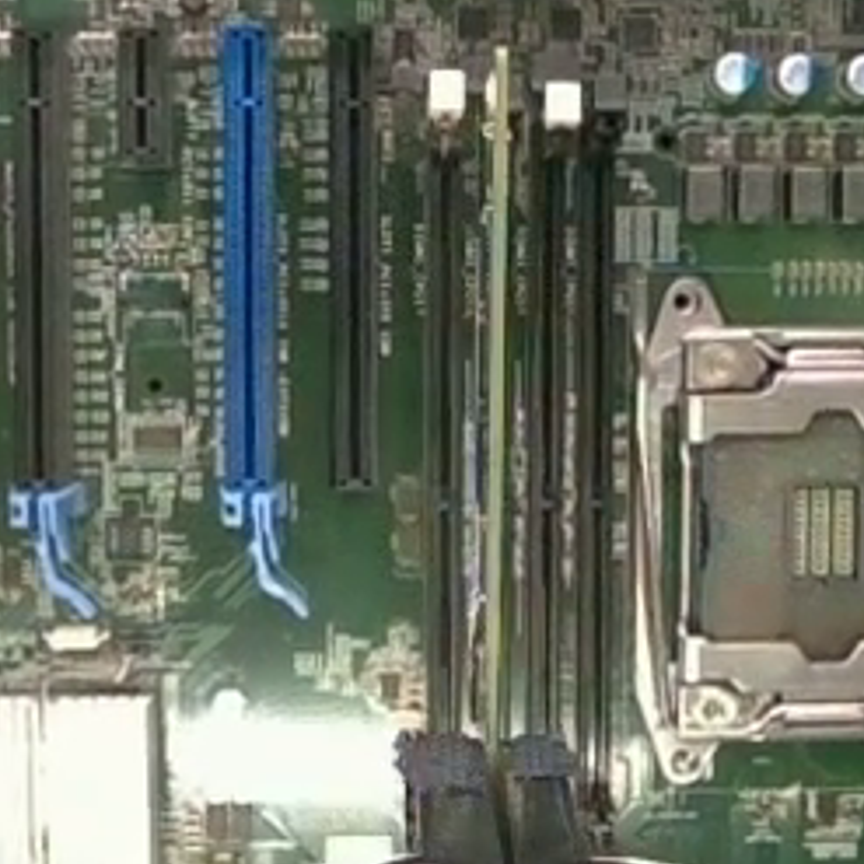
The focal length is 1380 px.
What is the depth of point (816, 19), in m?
0.278
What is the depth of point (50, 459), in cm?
26.6
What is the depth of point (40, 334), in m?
0.268
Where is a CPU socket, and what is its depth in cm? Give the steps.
Pixel: (827, 543)
Endpoints: (832, 330), (832, 736)
Span in pixels = 736 − 330 = 406 px
Real span ≈ 8.2 cm
Distance = focal length × real span ÷ span in pixels = 1380 × 8.2 ÷ 406 = 27.9 cm
